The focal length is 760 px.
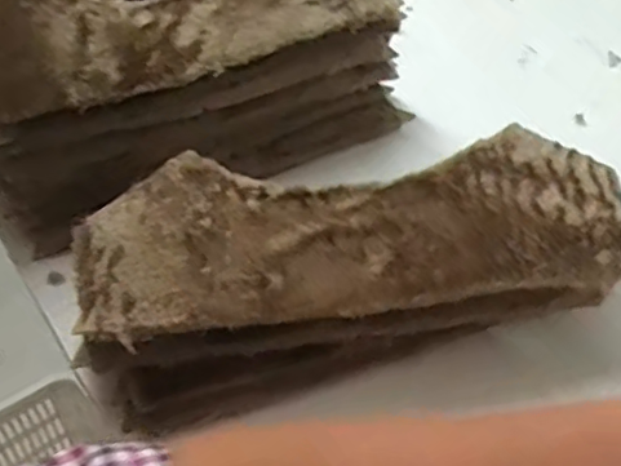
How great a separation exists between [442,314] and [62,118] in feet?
1.007

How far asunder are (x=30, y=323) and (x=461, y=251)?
1.131m

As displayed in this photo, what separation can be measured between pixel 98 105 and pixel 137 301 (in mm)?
186

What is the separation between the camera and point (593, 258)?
47.6cm

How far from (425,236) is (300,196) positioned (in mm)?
88

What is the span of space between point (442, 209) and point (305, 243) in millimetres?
96

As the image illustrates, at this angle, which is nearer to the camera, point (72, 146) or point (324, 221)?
point (324, 221)

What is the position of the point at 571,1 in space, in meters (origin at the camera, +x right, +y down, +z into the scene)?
(0.304, -0.270, 0.886)

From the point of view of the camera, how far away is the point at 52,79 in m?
0.554

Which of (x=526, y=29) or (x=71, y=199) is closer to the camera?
(x=71, y=199)

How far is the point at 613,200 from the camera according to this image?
0.506 m

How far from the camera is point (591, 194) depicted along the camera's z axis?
505 mm

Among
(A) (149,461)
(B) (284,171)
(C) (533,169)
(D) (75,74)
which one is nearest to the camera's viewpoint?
(A) (149,461)

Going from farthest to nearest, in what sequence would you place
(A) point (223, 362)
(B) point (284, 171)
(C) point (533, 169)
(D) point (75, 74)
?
(B) point (284, 171), (D) point (75, 74), (C) point (533, 169), (A) point (223, 362)

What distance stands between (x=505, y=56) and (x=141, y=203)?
18.43 inches

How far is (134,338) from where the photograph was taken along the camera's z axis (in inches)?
17.37

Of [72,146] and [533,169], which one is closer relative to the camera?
[533,169]

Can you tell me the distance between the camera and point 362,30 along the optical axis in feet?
2.099

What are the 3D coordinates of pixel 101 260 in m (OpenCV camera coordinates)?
(-0.128, 0.017, 0.466)

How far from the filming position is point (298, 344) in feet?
1.537

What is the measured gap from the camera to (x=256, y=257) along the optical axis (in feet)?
1.551

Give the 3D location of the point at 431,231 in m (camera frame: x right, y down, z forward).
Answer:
(0.078, -0.001, 0.490)

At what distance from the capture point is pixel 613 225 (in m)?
0.490
